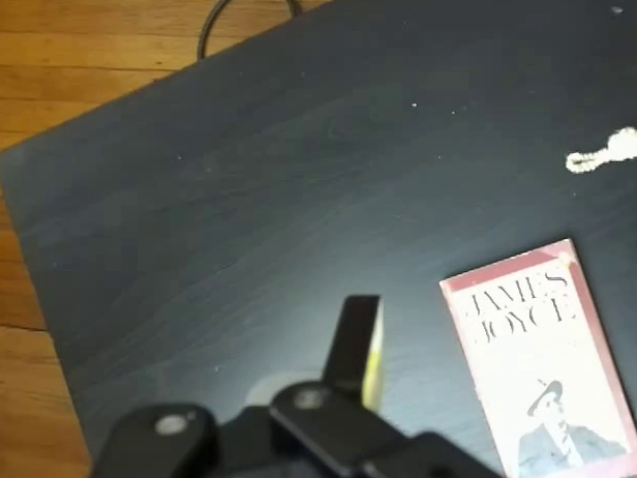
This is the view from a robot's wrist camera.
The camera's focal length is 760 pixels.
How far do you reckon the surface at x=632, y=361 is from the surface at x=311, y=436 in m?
~0.497m
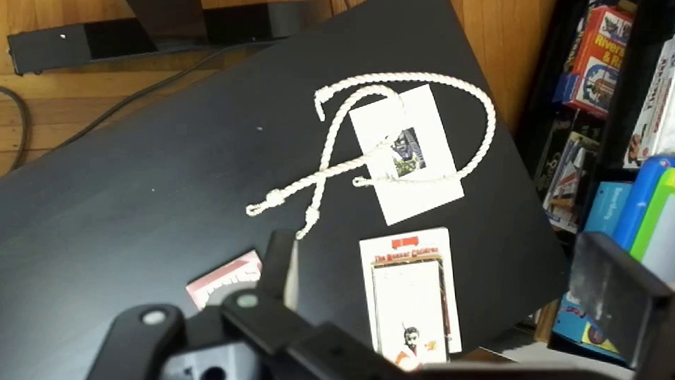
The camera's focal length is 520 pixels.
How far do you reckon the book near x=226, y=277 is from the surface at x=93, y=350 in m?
~0.202m
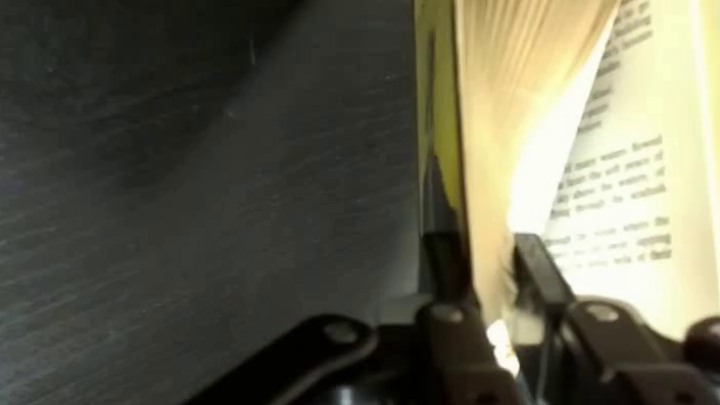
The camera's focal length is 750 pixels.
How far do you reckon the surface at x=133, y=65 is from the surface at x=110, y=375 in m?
~0.101m
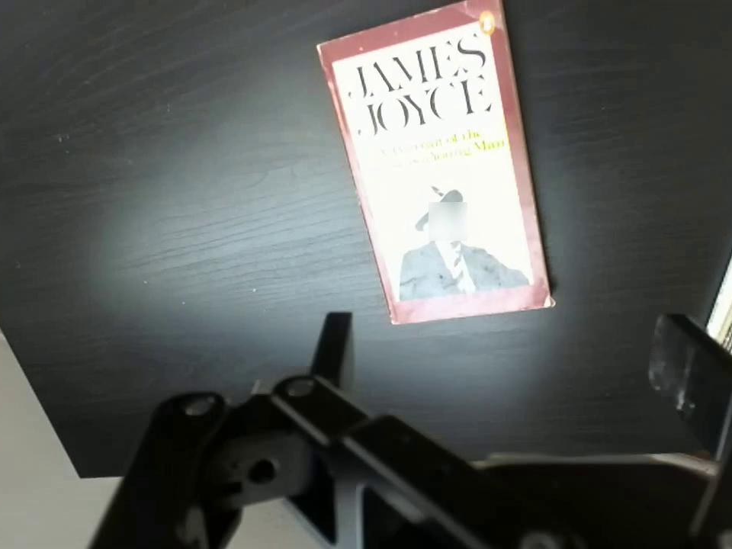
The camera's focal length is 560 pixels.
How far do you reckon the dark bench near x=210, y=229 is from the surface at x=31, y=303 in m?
~0.200m
